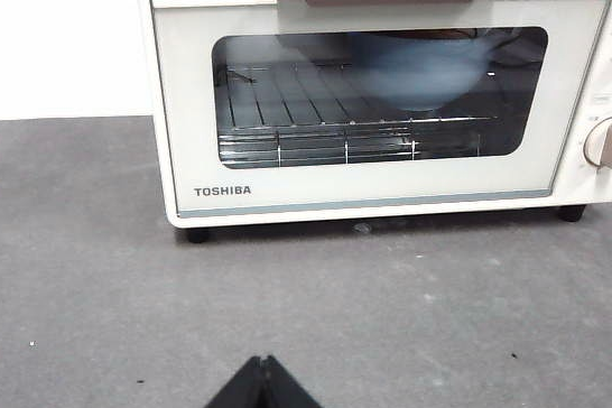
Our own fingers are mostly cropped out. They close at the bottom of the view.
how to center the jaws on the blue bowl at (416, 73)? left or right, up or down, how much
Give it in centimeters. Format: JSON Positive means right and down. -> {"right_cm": 9.9, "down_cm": -7.4}
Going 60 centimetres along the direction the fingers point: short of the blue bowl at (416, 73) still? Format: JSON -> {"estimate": false}
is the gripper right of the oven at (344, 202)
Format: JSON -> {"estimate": false}
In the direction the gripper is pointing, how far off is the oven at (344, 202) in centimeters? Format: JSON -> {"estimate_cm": 26.9}
